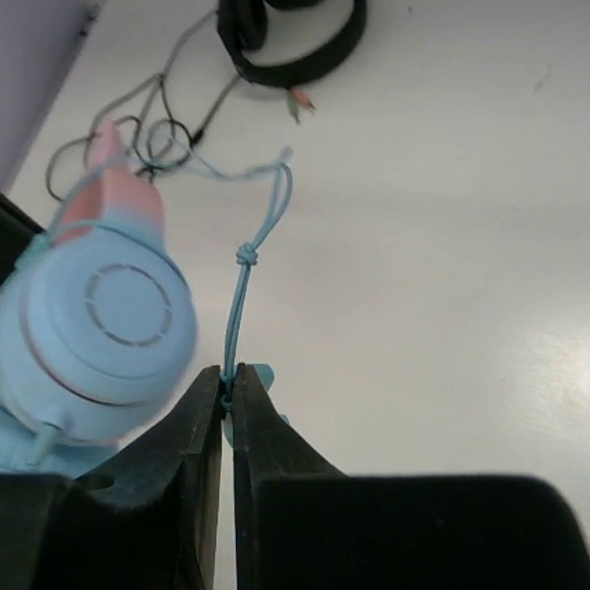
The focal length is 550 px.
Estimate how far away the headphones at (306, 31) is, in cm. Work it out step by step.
True span ~ 16.0 cm
Opposite edges: (218, 31), (363, 31)
Span in pixels = 363 - 218 = 145 px
Distance from the camera = focal length * true span / span in pixels = 550 * 16.0 / 145 = 60.7 cm
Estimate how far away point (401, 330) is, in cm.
43.9
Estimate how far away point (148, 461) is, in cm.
8.4
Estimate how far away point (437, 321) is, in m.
0.429
